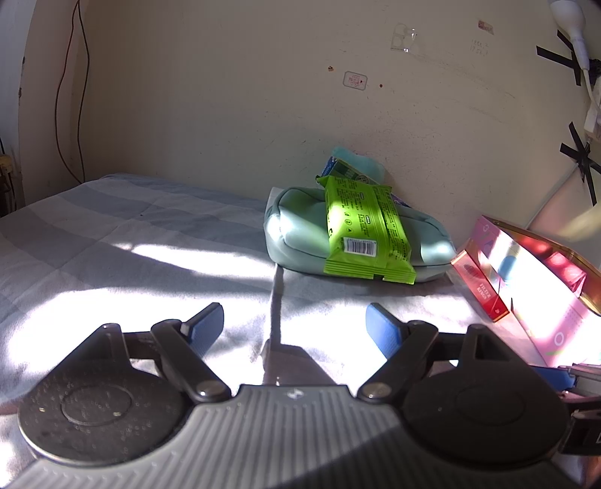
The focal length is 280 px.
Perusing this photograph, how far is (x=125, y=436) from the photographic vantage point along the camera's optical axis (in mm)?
41

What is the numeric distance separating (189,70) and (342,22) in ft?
0.78

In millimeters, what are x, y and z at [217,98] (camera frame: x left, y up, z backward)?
(114, 217, -366)

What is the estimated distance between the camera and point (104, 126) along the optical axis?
39.7 centimetres

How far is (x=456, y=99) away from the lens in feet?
1.03

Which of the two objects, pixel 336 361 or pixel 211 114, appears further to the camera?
pixel 211 114

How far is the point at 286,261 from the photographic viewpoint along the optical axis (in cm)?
25.8

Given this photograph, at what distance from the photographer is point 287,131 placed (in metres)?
0.38

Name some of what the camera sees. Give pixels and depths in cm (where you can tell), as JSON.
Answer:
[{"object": "gold-lined tin box", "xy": [533, 282], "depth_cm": 27.1}, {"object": "green snack packet", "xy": [366, 234]}, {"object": "pale green zip pouch", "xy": [296, 233], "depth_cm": 26.1}, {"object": "taped lamp", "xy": [571, 18]}, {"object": "striped grey-white cloth", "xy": [112, 240], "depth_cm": 24.7}, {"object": "red cigarette pack", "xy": [480, 287]}]

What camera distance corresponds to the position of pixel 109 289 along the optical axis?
0.607ft

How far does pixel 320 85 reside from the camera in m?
0.34

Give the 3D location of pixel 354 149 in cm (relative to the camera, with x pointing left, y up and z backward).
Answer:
(-8.6, 13.6, -37.6)

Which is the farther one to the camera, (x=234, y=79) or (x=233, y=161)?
(x=233, y=161)

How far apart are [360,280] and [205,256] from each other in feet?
0.49

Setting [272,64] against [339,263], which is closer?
[339,263]

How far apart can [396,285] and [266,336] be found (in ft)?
0.48

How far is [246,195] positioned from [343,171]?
0.510ft

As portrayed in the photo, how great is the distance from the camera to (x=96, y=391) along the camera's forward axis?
50 millimetres
